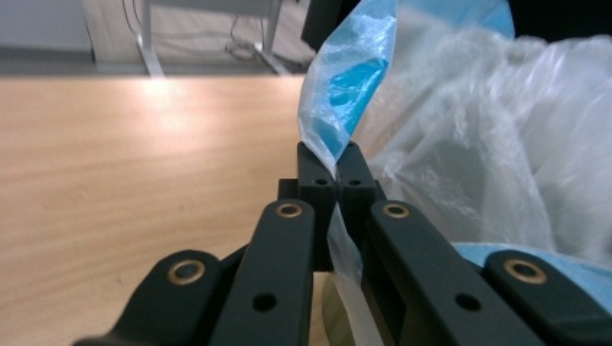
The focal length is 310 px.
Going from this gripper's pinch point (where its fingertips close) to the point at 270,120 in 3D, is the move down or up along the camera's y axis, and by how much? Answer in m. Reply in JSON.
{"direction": "up", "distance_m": 0.068}

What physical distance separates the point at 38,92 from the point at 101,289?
26.1cm

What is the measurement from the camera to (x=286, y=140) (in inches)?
16.11

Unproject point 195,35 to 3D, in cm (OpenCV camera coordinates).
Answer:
(-72.4, -90.7, 204.8)

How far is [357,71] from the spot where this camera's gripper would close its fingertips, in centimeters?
4.0

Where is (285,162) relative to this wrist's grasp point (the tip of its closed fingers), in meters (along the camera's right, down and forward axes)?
(-0.030, -0.008, 0.267)

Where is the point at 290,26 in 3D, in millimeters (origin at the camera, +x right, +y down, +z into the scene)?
(-132, -1283, 2732)

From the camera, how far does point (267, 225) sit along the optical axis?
0.233 ft

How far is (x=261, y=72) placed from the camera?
191.4cm

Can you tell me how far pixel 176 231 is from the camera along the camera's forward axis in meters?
0.27

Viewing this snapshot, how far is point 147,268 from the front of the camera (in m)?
0.24

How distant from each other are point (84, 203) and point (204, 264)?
10.17 inches

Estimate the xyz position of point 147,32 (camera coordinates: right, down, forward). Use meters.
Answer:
(-0.824, -0.735, 1.623)

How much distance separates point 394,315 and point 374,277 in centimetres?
1.1

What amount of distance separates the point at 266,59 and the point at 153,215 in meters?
1.93

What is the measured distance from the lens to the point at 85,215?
0.829 ft

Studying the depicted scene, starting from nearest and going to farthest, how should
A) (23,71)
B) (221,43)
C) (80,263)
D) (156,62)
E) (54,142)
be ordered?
1. (80,263)
2. (54,142)
3. (23,71)
4. (156,62)
5. (221,43)

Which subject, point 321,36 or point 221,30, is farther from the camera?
point 221,30

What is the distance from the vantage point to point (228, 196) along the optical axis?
31.0 cm

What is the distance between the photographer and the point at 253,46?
2129 millimetres

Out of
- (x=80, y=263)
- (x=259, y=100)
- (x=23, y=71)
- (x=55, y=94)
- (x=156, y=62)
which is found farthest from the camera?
(x=156, y=62)

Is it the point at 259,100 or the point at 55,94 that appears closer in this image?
the point at 55,94

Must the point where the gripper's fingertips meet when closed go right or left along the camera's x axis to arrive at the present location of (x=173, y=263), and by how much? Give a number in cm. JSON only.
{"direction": "left", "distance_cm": 3.1}

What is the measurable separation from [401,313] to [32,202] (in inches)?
11.77

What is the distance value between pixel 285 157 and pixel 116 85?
23.3cm

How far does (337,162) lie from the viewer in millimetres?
101

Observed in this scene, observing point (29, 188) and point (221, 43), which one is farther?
point (221, 43)
